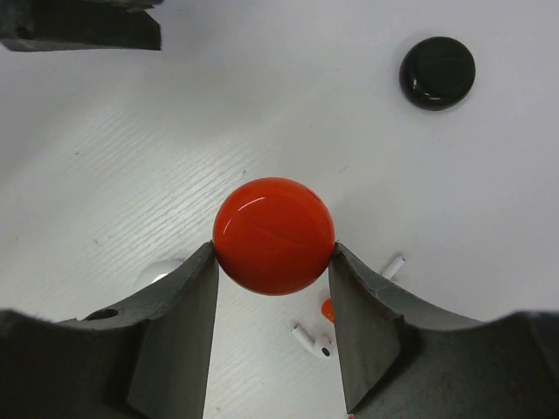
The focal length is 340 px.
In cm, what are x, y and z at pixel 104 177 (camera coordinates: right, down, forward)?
(-13.0, -2.5, 25.2)

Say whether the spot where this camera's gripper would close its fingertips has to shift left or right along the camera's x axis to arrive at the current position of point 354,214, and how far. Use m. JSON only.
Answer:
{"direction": "right", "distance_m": 0.055}

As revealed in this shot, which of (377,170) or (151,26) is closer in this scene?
(151,26)

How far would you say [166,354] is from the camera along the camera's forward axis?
0.071 meters

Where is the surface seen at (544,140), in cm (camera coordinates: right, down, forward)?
(18.5, -4.9, 23.6)

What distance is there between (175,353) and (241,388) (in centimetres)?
18.8

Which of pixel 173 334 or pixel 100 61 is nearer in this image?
pixel 173 334

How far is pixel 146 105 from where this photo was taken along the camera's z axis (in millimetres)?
253

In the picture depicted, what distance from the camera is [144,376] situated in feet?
0.199

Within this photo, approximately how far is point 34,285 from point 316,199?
0.238 metres

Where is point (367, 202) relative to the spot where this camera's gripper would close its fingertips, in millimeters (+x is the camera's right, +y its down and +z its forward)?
(64, -22, 91)

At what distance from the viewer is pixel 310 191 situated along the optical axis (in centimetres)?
13.3

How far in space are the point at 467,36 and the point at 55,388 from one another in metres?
0.297

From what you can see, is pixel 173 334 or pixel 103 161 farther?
pixel 103 161

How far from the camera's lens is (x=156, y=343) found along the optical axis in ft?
0.212

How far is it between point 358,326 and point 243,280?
0.057 metres

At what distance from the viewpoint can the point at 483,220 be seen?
0.773ft

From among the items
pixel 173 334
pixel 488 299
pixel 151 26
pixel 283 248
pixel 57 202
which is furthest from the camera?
pixel 57 202

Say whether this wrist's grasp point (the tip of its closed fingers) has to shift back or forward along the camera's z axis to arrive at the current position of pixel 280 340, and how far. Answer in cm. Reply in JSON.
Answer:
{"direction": "forward", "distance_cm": 9.0}

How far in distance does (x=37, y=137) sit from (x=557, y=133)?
37.8 centimetres

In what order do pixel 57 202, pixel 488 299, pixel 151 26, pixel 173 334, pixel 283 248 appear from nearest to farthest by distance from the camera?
pixel 173 334
pixel 283 248
pixel 151 26
pixel 488 299
pixel 57 202

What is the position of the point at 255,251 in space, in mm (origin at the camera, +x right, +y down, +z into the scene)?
(-9, 16, 131)

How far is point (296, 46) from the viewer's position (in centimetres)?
24.9

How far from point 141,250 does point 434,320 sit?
22.4 cm

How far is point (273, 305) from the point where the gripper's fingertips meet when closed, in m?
0.104

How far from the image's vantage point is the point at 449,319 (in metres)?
0.069

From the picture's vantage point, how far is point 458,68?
223 mm
